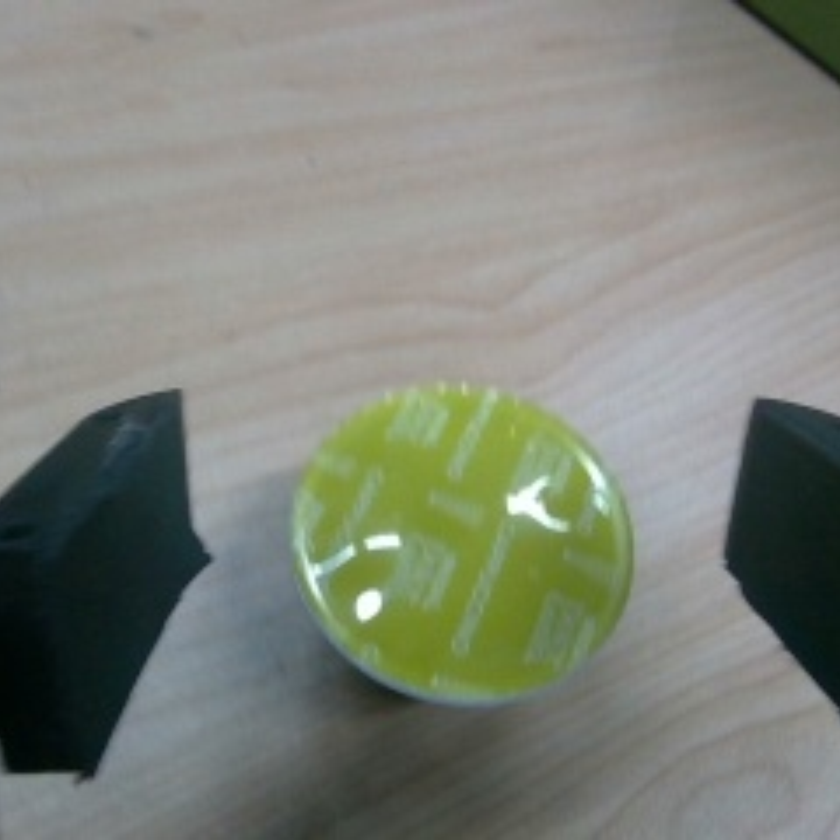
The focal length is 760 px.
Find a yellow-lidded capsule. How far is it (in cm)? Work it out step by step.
Location: (460, 537)
Edge pixels: (328, 636), (592, 452)
Span in pixels = sqrt((592 - 328)^2 + (636 - 452)^2) = 322 px
Real span: about 5.4 cm
Depth = focal length * real span / span in pixels = 760 * 5.4 / 322 = 12.7 cm
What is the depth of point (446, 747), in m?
0.13
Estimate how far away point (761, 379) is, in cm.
18.3
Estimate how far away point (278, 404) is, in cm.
17.2
